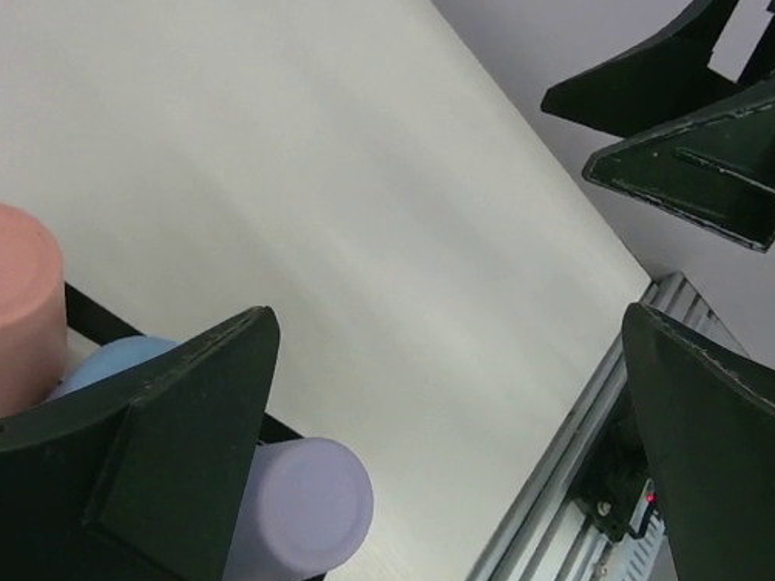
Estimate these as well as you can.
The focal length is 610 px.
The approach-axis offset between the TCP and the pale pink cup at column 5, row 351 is 5 centimeters.
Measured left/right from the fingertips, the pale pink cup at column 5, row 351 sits 20 centimeters to the left.
